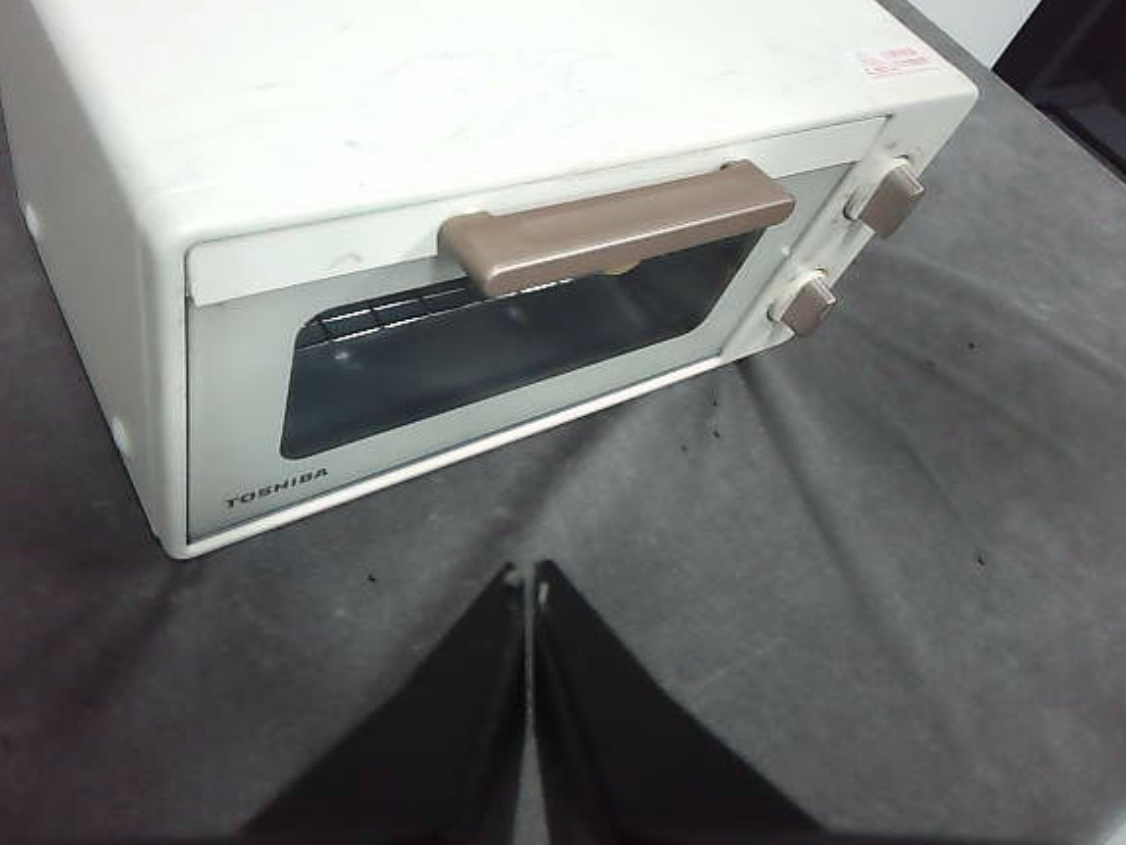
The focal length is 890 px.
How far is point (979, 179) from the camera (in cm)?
80.0
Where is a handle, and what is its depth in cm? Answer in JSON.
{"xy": [518, 251], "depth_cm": 26.3}
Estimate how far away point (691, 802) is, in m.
0.068
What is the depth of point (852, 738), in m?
0.415
